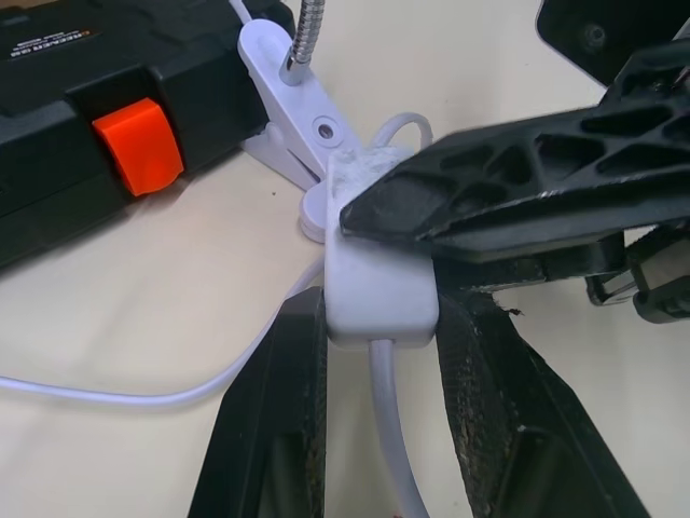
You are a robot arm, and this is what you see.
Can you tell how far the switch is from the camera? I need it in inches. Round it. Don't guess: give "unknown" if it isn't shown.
4 inches.
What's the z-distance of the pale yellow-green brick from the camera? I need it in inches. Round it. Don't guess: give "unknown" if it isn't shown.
unknown
